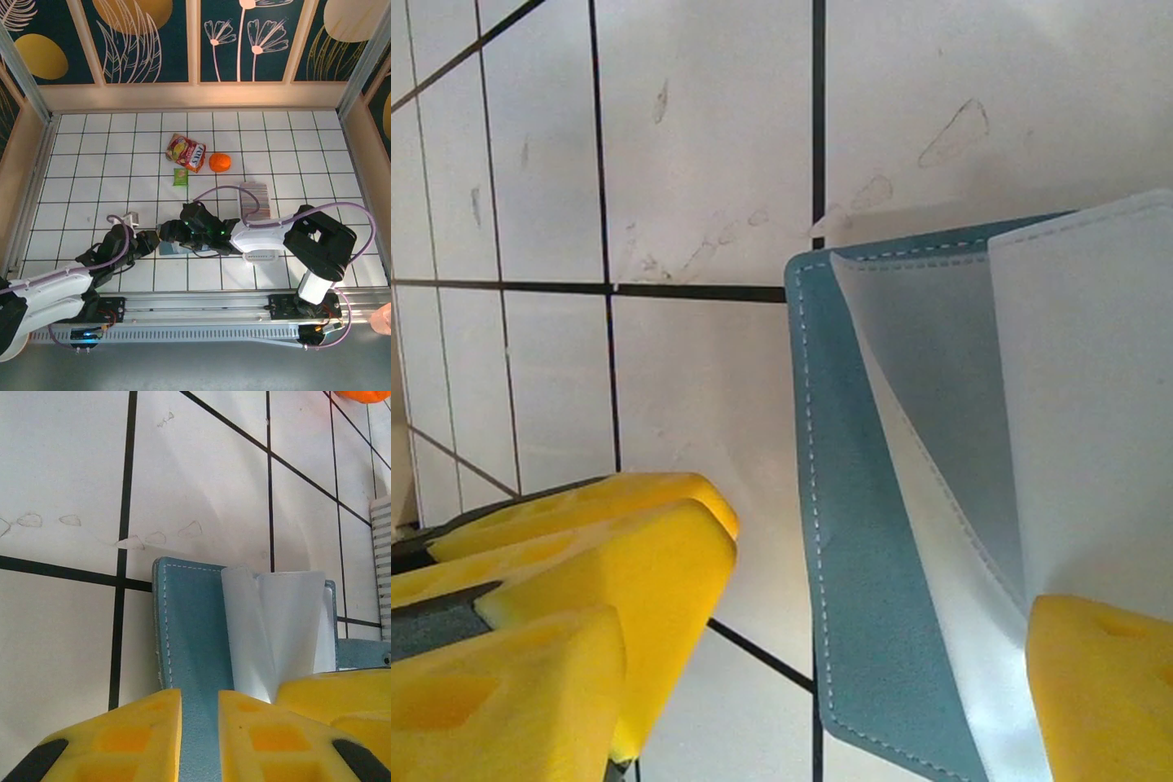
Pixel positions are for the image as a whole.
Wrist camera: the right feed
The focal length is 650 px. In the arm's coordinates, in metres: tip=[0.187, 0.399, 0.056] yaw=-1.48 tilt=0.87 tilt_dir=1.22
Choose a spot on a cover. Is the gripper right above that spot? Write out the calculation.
Cover: pixel (849, 570)
Where the gripper would land: (949, 574)
Gap right in the image ≈ -0.027 m
Gap up in the image ≈ -0.008 m
Image right, in the arm's axes = (cos(yaw), sin(yaw)) = (cos(-1.48), sin(-1.48)) = (0.091, -0.996)
Image up, in the arm's axes = (-sin(yaw), cos(yaw)) = (0.996, 0.091)
Move = gap right * image right + gap up * image up = -0.027 * (0.091, -0.996) + (-0.008) * (0.996, 0.091) = (-0.010, 0.026) m
Goal = tip + move = (0.187, 0.399) + (-0.010, 0.026) = (0.177, 0.425) m
Length of the move = sqrt((-0.010)^2 + 0.026^2) = 0.028 m
Lined up (within 0.02 m)? 0.028 >= 0.02, so no
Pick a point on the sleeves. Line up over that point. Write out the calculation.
Sleeves: pixel (1134, 442)
Where the gripper would land: (949, 574)
Gap right in the image ≈ 0.031 m
Gap up in the image ≈ 0.027 m
Image right, in the arm's axes = (cos(yaw), sin(yaw)) = (cos(-1.48), sin(-1.48)) = (0.091, -0.996)
Image up, in the arm's axes = (-sin(yaw), cos(yaw)) = (0.996, 0.091)
Move = gap right * image right + gap up * image up = 0.031 * (0.091, -0.996) + 0.027 * (0.996, 0.091) = (0.030, -0.028) m
Goal = tip + move = (0.187, 0.399) + (0.030, -0.028) = (0.217, 0.371) m
Length of the move = sqrt(0.030^2 + (-0.028)^2) = 0.041 m
Lined up before the move (within 0.02 m)? 0.041 >= 0.02, so no
